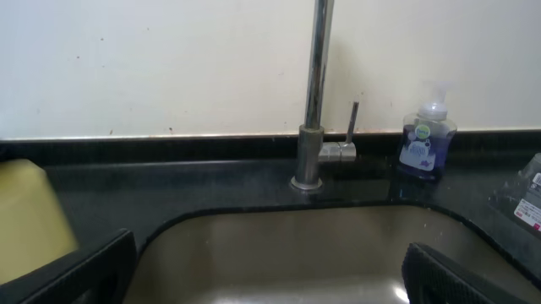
Prompt: Looking at this image, would you say the faucet sits within 800 millimeters of the gripper's fingertips in a direct line?
1. No 2. Yes
Response: 2.

Prompt: which way do i move the gripper sideways to get away from the soap bottle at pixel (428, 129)?
1. right 2. left
Response: 2.

